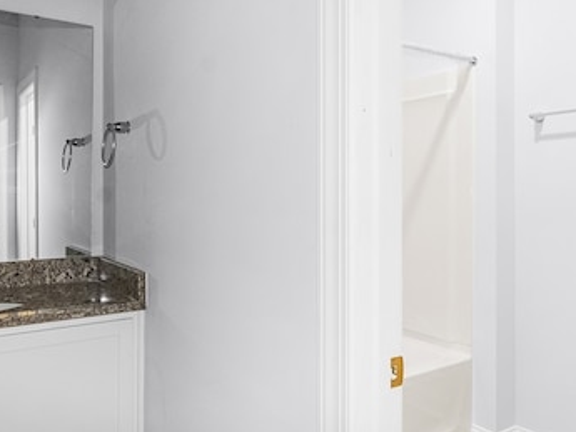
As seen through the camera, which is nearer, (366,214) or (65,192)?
(366,214)

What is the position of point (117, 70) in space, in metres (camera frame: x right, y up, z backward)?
(-0.66, 0.56, -2.07)

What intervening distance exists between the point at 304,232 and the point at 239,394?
478 millimetres

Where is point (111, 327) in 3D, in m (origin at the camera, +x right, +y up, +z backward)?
(-0.59, -0.37, -1.76)

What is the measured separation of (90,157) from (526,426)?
7.56 feet

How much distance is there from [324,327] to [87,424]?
1.13 metres

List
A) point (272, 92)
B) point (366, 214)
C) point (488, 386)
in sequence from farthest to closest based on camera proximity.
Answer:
point (488, 386), point (272, 92), point (366, 214)

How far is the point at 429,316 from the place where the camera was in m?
2.78

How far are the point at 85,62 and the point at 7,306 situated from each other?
103cm

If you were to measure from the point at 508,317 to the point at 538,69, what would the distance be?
1140mm

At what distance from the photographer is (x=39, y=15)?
2.09 meters

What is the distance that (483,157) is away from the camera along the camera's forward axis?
8.43ft

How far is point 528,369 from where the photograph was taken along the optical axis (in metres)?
2.55

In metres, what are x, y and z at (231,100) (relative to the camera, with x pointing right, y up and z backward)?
(-0.14, 0.28, -1.30)

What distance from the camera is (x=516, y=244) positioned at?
2.60 m

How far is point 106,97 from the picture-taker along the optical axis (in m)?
2.19

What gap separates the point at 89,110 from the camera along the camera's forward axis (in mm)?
2189

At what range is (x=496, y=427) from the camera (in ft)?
8.16

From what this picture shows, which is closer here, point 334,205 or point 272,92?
point 334,205

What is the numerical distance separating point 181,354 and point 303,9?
1022 millimetres

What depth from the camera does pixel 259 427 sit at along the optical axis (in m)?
1.22

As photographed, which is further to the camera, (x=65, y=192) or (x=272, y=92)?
(x=65, y=192)

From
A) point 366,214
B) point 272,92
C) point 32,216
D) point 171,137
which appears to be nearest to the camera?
point 366,214
